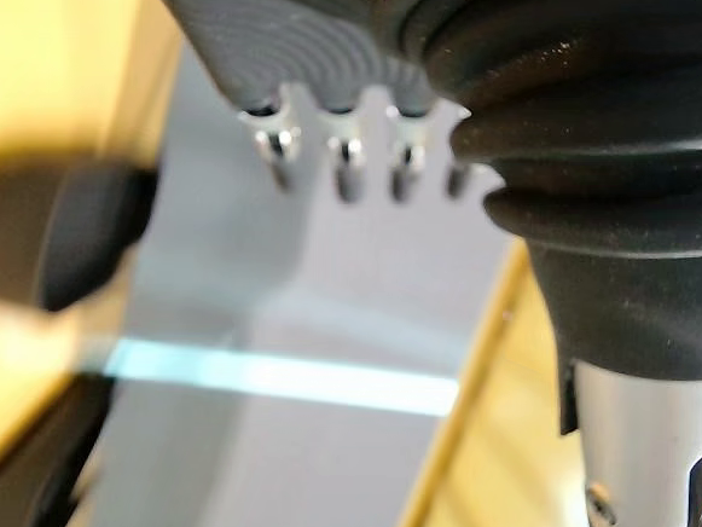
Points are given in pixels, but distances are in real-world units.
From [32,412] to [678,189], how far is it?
0.484m

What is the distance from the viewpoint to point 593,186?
0.060 m

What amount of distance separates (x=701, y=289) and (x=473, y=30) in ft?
0.203

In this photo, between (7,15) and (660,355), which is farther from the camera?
(7,15)

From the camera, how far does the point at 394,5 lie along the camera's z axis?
67 mm

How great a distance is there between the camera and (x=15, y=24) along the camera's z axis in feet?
0.652

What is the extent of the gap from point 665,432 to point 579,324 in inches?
1.27

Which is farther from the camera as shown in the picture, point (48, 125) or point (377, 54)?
point (48, 125)

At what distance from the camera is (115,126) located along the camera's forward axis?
1.251 ft

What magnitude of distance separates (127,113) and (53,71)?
0.167m

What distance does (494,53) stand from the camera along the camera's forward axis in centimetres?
6.2

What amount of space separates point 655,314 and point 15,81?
0.310m

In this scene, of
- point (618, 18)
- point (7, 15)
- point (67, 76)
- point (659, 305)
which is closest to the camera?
point (618, 18)

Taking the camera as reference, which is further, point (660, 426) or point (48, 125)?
point (48, 125)

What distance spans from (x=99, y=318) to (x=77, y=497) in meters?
0.201

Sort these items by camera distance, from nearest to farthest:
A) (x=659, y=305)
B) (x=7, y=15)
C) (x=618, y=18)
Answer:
1. (x=618, y=18)
2. (x=659, y=305)
3. (x=7, y=15)

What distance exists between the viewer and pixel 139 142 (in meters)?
0.461

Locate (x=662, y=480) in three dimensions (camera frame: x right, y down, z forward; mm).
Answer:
(78, 54, 87)

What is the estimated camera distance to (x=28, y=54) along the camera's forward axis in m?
0.217

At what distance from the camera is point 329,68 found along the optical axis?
90 mm

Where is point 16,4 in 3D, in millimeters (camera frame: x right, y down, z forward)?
(-176, -136, 195)

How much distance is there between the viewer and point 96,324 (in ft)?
1.549

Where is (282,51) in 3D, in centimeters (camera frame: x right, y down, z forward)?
(-1.6, -5.0, 8.9)
